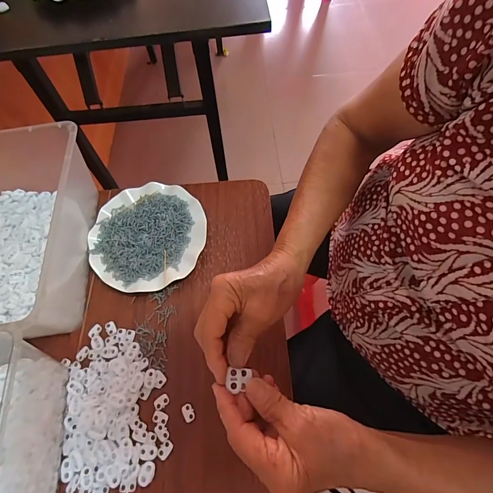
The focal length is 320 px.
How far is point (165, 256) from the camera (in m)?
0.51
